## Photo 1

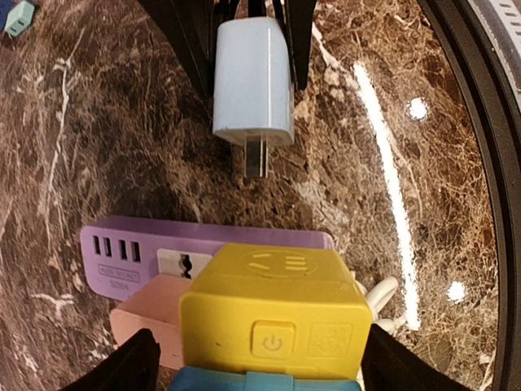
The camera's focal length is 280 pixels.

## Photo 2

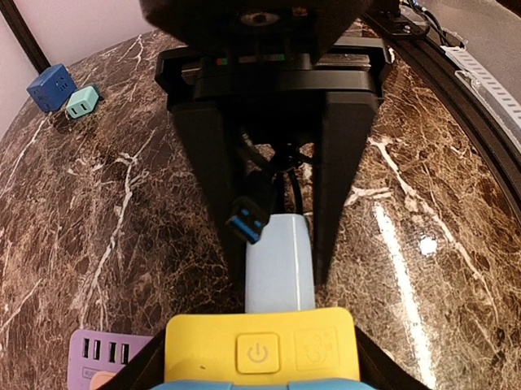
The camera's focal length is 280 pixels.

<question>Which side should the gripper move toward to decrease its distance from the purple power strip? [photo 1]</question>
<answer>left</answer>
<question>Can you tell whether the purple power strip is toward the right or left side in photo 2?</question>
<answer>left</answer>
